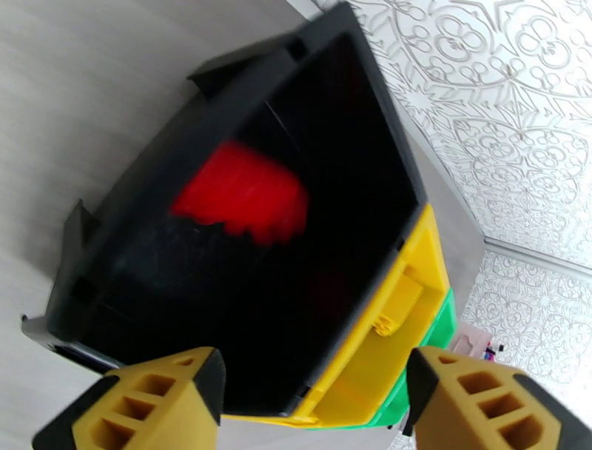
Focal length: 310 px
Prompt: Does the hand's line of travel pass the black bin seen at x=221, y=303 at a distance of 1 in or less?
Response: no

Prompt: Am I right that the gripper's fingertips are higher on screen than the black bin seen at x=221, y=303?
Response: no

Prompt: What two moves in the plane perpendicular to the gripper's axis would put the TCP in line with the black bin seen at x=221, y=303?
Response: 5.3 cm left and 4.4 cm down

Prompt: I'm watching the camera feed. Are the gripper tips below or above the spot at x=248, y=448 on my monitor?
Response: above

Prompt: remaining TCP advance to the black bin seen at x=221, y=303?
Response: about 7.8 cm

